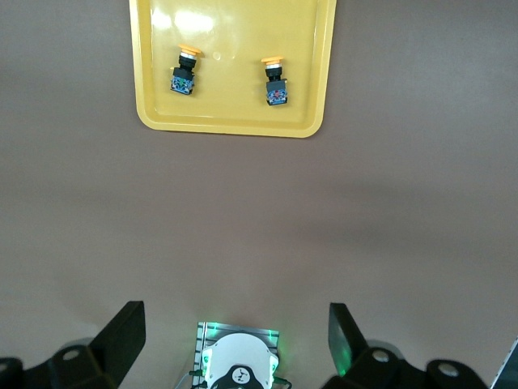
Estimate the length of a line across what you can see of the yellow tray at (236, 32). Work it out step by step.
Physical size ~ 33.3 cm
Edges: (134, 68), (328, 68)
Size in pixels = 328 - 134 = 194 px
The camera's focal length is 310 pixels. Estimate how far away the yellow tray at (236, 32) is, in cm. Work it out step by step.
Depth = focal length * physical size / size in pixels = 310 * 33.3 / 194 = 53.2 cm
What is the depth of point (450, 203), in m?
0.641
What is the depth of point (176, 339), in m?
0.763
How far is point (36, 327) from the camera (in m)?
0.753
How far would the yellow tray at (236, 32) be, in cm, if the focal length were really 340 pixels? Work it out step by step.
Depth = focal length * physical size / size in pixels = 340 * 33.3 / 194 = 58.4 cm
